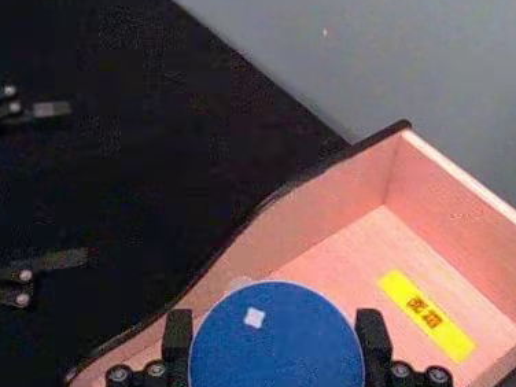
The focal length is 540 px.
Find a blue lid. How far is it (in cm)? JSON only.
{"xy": [273, 357], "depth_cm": 15.2}
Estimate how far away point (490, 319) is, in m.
0.244
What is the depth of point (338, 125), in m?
0.468
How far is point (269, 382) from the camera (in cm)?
15.0
